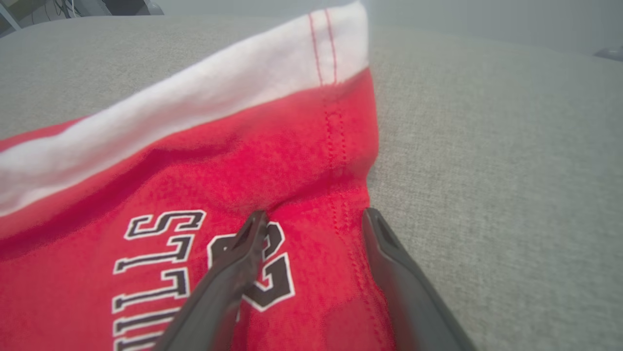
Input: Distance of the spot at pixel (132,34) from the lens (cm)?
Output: 24.6
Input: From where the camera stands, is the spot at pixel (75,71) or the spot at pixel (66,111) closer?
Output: spot at pixel (66,111)
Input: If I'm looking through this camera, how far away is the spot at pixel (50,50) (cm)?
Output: 26.5
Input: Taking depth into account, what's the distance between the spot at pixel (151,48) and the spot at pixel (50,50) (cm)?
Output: 17.1
